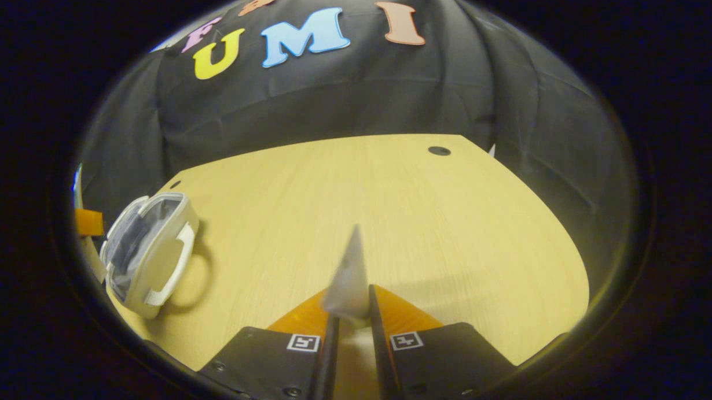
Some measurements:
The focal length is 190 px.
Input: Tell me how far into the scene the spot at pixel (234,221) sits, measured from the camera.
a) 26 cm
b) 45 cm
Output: a) 26 cm
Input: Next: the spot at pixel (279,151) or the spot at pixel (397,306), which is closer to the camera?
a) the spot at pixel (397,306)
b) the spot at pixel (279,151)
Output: a) the spot at pixel (397,306)
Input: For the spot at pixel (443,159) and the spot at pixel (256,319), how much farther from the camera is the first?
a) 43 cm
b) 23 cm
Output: b) 23 cm
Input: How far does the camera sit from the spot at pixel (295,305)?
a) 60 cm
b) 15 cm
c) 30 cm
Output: b) 15 cm
